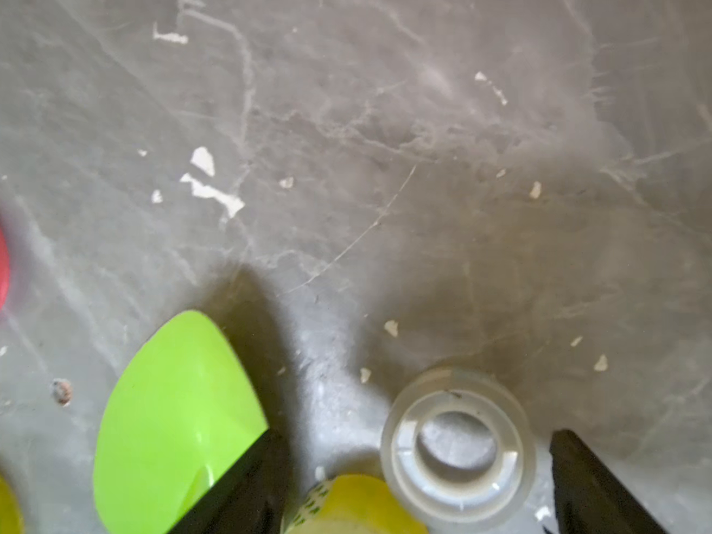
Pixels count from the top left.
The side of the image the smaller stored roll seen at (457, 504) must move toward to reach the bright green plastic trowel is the left.
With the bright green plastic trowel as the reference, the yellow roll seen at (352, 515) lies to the right in the picture.
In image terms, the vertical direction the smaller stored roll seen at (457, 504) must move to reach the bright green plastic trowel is up.
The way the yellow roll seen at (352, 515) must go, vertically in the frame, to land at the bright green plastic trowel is up.
